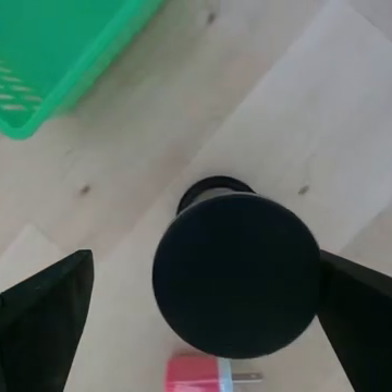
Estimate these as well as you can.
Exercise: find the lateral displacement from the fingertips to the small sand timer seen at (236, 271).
The lateral offset of the small sand timer seen at (236, 271) from the gripper fingertips is 0.8 centimetres to the right.

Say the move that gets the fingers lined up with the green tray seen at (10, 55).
Aligning the claw with the green tray seen at (10, 55) in the gripper's own frame takes 9.3 centimetres to the left and 6.4 centimetres up.

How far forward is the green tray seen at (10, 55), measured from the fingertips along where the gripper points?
The along-axis distance from the fingertips to the green tray seen at (10, 55) works out to 10.6 centimetres.

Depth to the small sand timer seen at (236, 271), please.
The z-distance from the camera to the small sand timer seen at (236, 271) is 9.1 centimetres.

